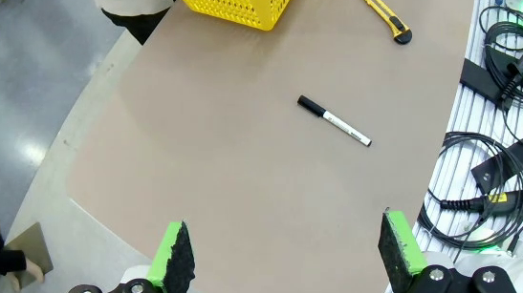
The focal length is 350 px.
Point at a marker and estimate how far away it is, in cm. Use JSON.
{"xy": [309, 105], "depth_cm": 55.5}
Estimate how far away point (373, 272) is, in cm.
44.8
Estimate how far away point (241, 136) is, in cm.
56.3
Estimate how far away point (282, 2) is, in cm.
60.6
